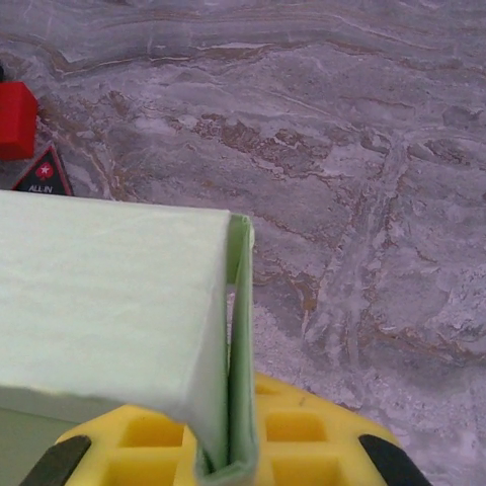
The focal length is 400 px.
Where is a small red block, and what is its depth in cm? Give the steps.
Position in the image: (9, 118)
Endpoints: (7, 160), (15, 81)
Span in pixels = √((15 − 7)² + (160 − 81)²) = 79 px
Physical span ≈ 6.9 cm
Distance from the camera = focal length × physical span / span in pixels = 400 × 6.9 / 79 = 34.9 cm
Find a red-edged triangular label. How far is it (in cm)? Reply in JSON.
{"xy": [43, 175], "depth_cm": 34.0}
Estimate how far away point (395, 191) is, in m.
0.332
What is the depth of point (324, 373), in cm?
29.4
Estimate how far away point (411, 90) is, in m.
0.358
